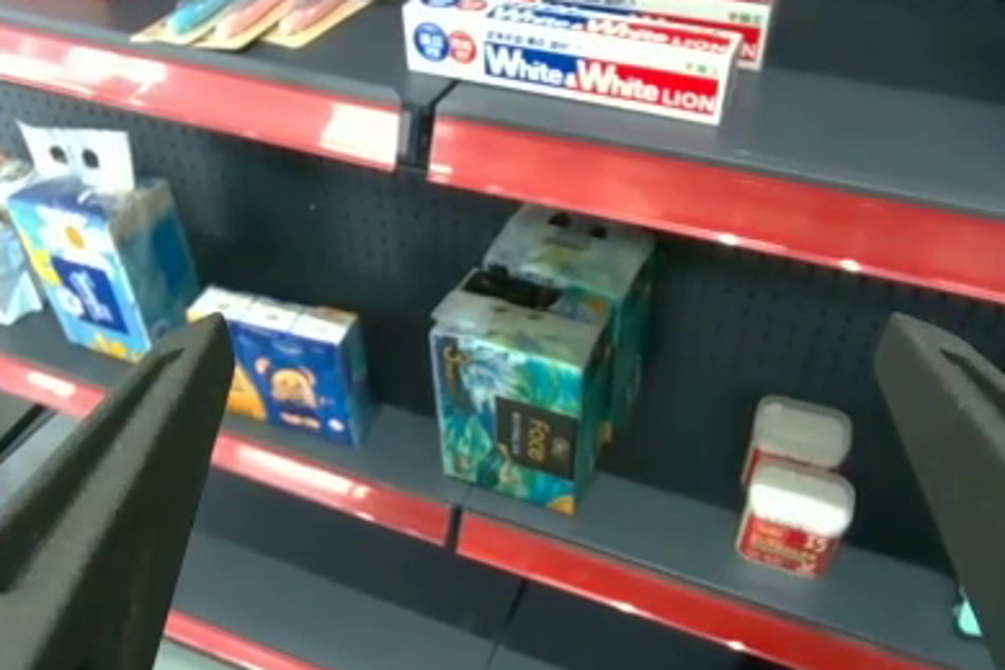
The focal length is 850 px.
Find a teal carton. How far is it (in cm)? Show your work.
Position in the image: (104, 243)
Opposite edges: (44, 284), (184, 238)
Span in pixels = √((184 − 44)² + (284 − 238)²) = 147 px
Actual span ≈ 14.5 cm
Depth = focal length × actual span / span in pixels = 850 × 14.5 / 147 = 83.8 cm
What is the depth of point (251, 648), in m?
1.001
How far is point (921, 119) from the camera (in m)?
0.501
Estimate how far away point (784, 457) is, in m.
0.737
